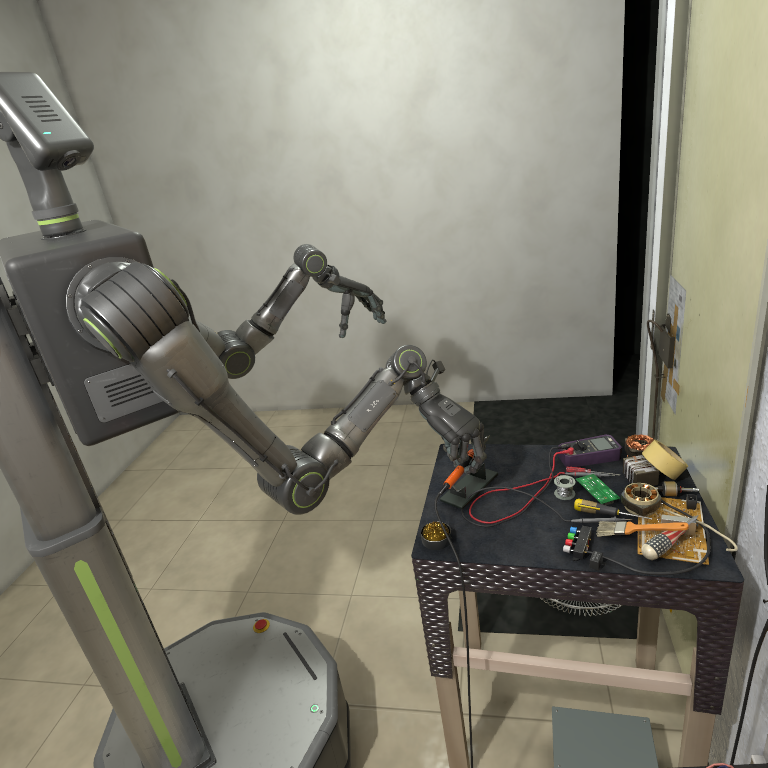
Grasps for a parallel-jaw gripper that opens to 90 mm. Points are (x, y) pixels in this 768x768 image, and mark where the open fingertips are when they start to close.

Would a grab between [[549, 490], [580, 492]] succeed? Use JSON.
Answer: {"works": true}

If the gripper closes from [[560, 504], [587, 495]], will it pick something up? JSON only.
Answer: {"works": false, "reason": "slips"}

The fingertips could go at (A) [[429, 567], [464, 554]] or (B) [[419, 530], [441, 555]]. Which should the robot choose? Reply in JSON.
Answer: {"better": "B", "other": "off_balance"}

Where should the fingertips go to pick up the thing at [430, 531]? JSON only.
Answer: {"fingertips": [[417, 544], [451, 533]]}

